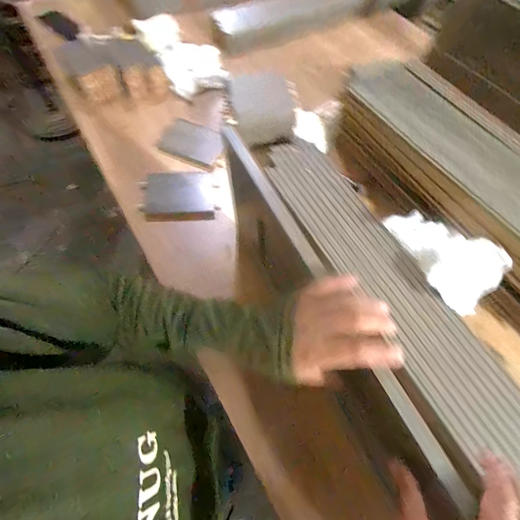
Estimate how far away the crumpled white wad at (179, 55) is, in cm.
84.7
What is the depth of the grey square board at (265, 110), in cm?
72.7
